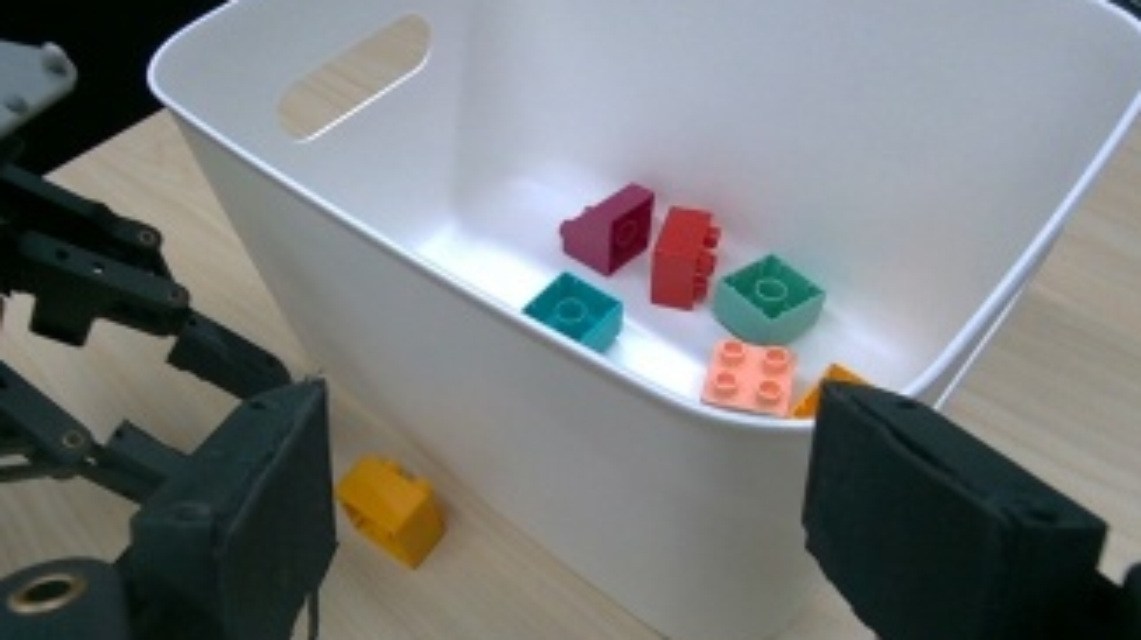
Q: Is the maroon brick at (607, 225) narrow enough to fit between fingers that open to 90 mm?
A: Yes.
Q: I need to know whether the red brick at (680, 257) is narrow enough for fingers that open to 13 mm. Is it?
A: No.
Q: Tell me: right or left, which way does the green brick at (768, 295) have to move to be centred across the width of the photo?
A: left
